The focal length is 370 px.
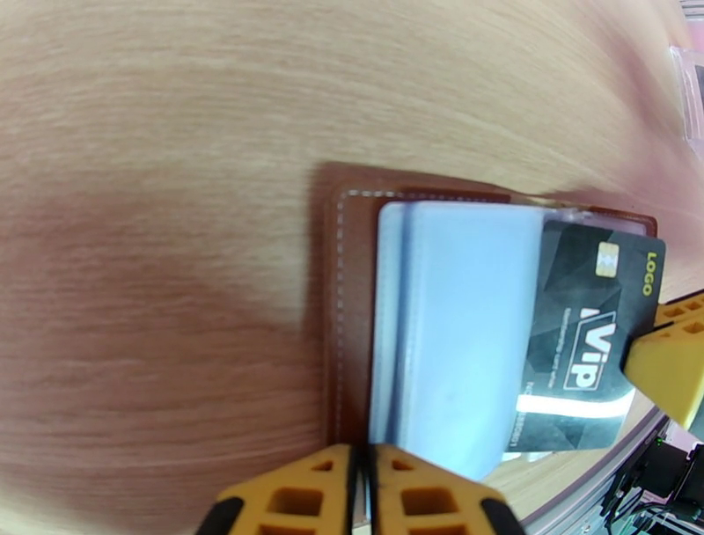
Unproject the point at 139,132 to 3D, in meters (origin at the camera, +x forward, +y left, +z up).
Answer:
(0.060, 0.044, 0.028)

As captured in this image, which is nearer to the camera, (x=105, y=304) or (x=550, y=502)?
(x=105, y=304)

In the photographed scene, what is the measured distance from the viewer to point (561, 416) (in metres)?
0.113

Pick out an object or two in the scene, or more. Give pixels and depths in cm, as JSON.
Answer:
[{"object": "black credit card", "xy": [589, 353], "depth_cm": 10.8}]

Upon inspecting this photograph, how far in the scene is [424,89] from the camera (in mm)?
86

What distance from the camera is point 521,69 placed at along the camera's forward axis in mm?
101

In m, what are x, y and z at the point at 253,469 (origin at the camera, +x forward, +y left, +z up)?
(0.083, 0.027, -0.050)

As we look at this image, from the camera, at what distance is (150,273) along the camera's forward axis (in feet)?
0.218

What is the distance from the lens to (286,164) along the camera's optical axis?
0.075m

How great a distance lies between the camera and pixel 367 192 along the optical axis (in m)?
0.079

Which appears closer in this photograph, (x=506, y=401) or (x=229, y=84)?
(x=229, y=84)

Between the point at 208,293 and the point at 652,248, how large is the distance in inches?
5.53

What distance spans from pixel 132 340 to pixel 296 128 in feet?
0.188

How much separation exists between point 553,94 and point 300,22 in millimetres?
95

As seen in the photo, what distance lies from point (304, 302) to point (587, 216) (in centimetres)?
9.9

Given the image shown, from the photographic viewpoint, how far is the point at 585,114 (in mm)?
121

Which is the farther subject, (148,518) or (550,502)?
(550,502)

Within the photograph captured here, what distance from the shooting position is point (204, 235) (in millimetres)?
70
